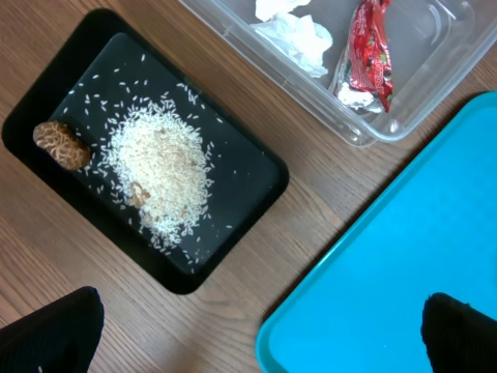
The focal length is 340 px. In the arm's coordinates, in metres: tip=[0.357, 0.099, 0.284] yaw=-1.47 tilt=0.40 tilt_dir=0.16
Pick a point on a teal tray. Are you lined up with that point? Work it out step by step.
Teal tray: at (494, 188)
Where the gripper would land: (269, 202)
Offset right in the image ≈ 0.250 m
Offset up in the image ≈ 0.019 m
Image right, in the arm's axes = (cos(yaw), sin(yaw)) = (cos(-1.47), sin(-1.47)) = (0.101, -0.995)
Image up, in the arm's axes = (-sin(yaw), cos(yaw)) = (0.995, 0.101)
Move = offset right × image right + offset up × image up = 0.250 × (0.101, -0.995) + 0.019 × (0.995, 0.101) = (0.044, -0.247) m
Goal = tip + move = (0.357, 0.099) + (0.044, -0.247) = (0.401, -0.148) m
Distance to move = √(0.044² + (-0.247)²) = 0.251 m
Lined up (within 0.02 m)? 0.251 ≥ 0.02, so no
